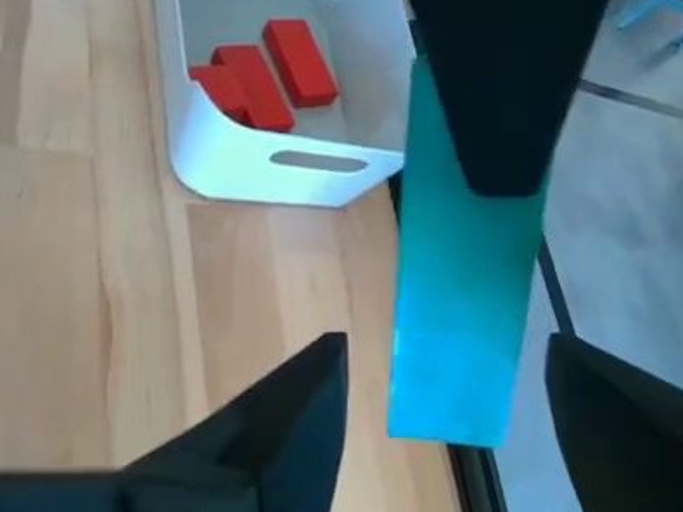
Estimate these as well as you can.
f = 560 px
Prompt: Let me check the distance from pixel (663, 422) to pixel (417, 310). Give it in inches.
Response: 1.7 in

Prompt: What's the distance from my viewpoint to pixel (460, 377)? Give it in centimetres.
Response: 10.1 cm

